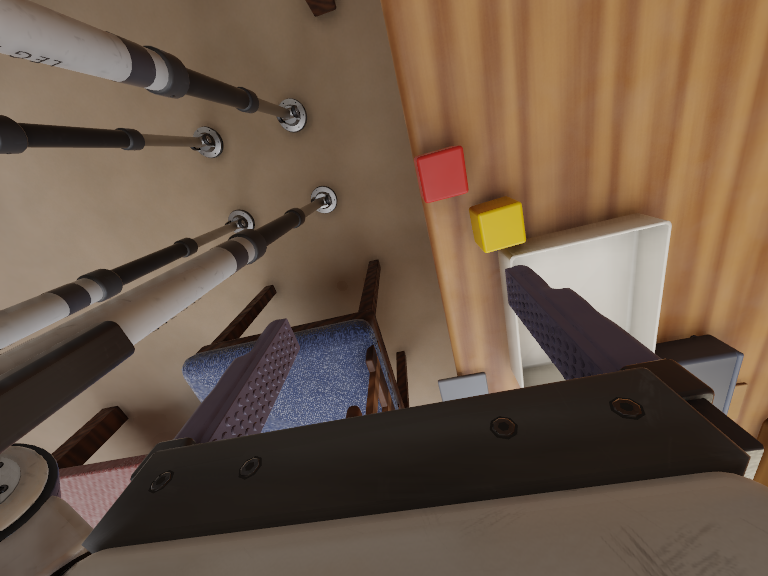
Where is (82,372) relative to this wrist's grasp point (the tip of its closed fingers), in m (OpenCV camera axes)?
(-0.226, 0.050, 0.065)

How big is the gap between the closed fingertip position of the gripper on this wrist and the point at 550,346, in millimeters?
71

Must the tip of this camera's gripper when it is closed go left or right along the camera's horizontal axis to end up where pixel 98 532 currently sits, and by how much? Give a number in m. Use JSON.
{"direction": "left", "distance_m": 0.060}

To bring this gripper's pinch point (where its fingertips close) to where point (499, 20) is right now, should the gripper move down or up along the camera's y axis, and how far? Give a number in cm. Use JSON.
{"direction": "up", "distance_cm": 28.5}

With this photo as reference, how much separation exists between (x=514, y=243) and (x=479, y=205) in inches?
2.53

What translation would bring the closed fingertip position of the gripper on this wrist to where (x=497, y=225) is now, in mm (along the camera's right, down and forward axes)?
(125, -83, 190)

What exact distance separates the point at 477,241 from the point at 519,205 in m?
0.066

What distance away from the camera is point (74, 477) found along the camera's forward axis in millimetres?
1119

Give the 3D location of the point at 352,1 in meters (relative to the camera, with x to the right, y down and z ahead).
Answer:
(-0.092, -0.835, 0.868)

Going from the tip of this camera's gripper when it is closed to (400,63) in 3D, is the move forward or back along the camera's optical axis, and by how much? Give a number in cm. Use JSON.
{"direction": "forward", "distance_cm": 17.2}

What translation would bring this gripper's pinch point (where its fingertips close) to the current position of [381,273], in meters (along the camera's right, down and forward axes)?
(-0.016, -0.071, 1.070)

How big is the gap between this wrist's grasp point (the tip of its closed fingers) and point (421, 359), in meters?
1.299

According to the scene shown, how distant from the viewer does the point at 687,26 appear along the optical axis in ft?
0.991

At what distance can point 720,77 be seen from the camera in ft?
1.046

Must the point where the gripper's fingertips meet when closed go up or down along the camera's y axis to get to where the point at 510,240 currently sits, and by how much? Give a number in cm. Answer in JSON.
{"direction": "up", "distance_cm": 6.7}

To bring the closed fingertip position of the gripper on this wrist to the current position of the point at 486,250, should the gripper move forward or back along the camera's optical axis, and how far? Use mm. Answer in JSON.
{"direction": "forward", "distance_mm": 203}

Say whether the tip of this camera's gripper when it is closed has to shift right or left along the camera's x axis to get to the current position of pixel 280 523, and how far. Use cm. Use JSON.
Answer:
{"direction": "left", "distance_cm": 2.3}

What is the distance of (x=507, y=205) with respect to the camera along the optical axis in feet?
1.096

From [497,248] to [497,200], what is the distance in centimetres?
6.1

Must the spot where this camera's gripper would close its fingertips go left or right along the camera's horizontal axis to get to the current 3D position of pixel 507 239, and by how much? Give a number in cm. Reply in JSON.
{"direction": "right", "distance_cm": 13.9}
